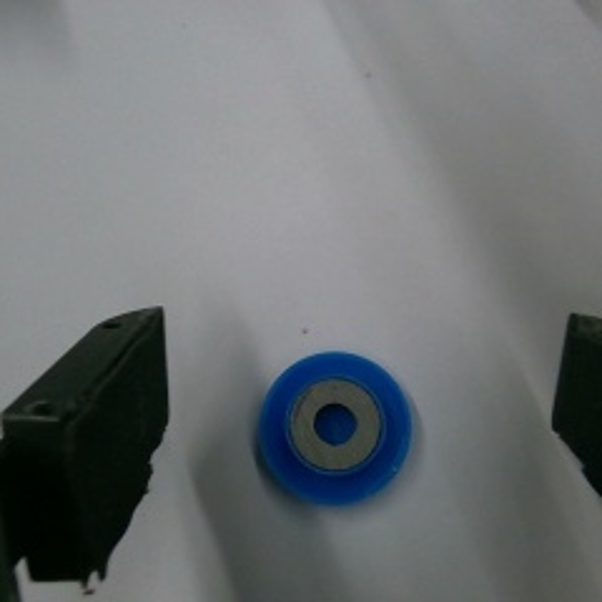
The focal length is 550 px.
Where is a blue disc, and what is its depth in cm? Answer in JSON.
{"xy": [337, 470], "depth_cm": 10.1}
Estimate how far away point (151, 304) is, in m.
0.125
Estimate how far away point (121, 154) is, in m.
0.141
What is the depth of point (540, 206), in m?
0.127
